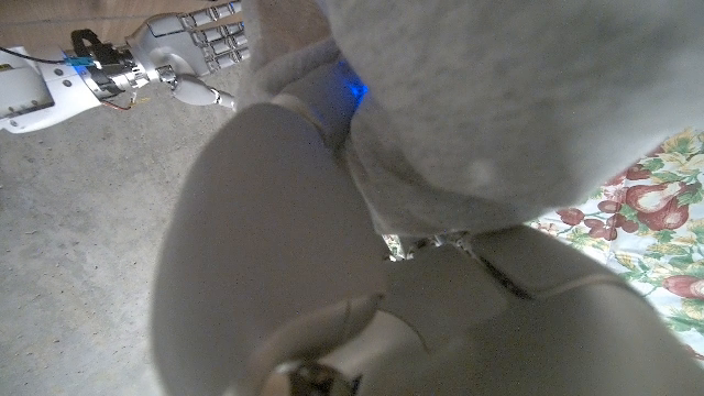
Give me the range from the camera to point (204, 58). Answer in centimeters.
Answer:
42.6 centimeters.
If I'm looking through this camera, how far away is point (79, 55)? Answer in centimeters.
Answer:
31.9 centimeters.
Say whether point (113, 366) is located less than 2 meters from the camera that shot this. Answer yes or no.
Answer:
Yes.
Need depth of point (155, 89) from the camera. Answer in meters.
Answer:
0.779 meters.
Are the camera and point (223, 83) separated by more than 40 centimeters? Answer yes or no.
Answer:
Yes.
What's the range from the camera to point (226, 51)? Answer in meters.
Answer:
0.437 meters.
